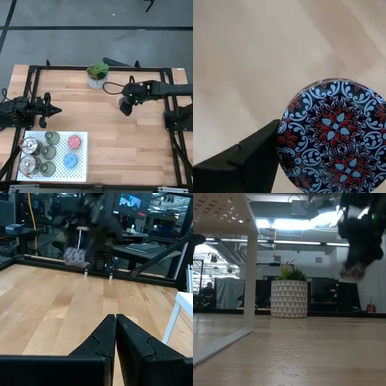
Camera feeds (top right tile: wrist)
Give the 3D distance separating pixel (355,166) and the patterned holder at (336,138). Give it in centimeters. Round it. 2 cm
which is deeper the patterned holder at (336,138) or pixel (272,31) pixel (272,31)
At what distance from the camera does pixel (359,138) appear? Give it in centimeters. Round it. 9 cm
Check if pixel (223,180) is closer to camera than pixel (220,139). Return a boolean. true
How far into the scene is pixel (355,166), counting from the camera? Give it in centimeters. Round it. 9 cm
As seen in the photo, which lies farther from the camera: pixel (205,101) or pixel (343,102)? pixel (205,101)
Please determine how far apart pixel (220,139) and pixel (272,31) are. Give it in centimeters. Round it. 16 cm
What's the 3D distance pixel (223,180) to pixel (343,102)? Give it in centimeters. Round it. 6 cm
